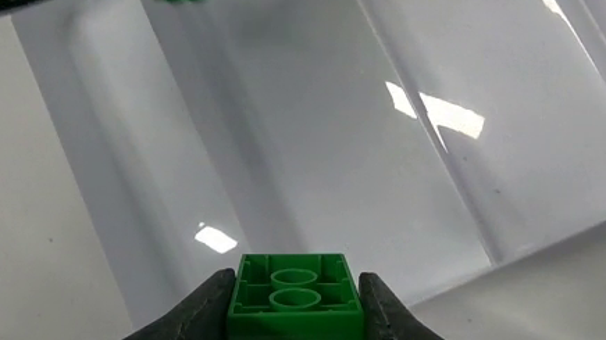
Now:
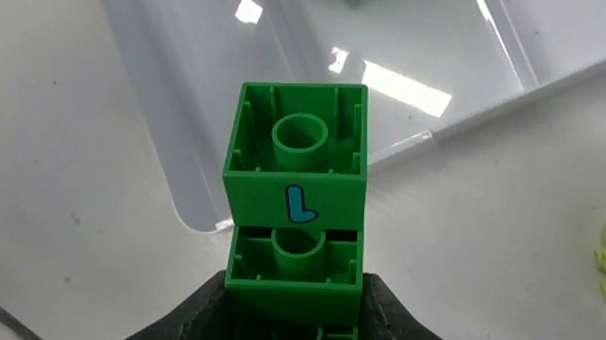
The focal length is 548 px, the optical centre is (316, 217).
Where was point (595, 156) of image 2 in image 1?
[568, 317]
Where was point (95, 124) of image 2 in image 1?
[89, 280]
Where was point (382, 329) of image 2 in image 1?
on the gripper
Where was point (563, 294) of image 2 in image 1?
out of view
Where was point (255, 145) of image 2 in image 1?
moved
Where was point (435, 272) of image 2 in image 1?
out of view
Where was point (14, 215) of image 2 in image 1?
out of view
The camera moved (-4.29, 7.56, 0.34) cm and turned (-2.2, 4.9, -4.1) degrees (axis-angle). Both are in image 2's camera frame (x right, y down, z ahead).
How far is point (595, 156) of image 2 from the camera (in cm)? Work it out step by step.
In image 1: (568, 317)
Lens distortion: small
Without the rotation = (568, 317) rotated by (2.2, -4.9, 4.1) degrees = (505, 308)
Parallax in y = 308 - 156 = 152 px
Pixels from centre = 308 - 217 = 91 px
Depth = (focal length * move down - pixels from centre * move ahead) / parallax = (548 * 7.56 - 91 * 0.34) / 152 = (4142.88 - 30.94) / 152 = 4111.94 / 152 = 27.1 cm
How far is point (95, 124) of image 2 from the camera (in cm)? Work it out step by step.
In image 1: (89, 280)
Lens distortion: small
Without the rotation = (89, 280) rotated by (2.2, -4.9, 4.1) degrees = (29, 242)
Parallax in y = 242 - 124 = 118 px
Pixels from centre = 242 - 217 = 25 px
Depth = (focal length * move down - pixels from centre * move ahead) / parallax = (548 * 7.56 - 25 * 0.34) / 118 = (4142.88 - 8.5) / 118 = 4134.38 / 118 = 35.0 cm
